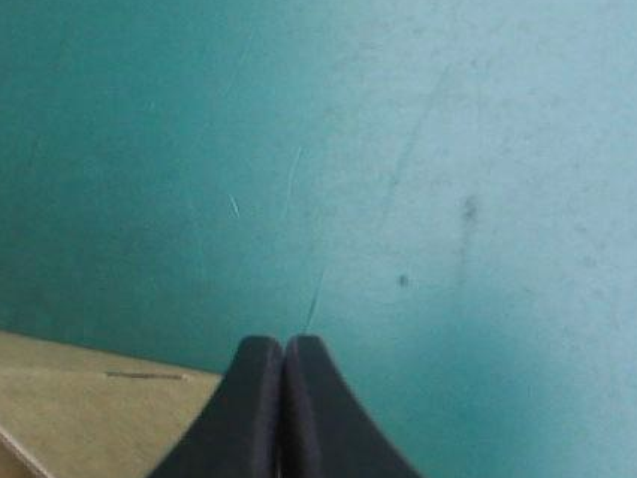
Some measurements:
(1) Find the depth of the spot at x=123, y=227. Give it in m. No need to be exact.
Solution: ~0.32 m
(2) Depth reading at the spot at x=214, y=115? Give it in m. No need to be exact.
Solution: ~0.32 m
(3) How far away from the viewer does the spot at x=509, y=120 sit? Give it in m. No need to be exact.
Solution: ~0.30 m
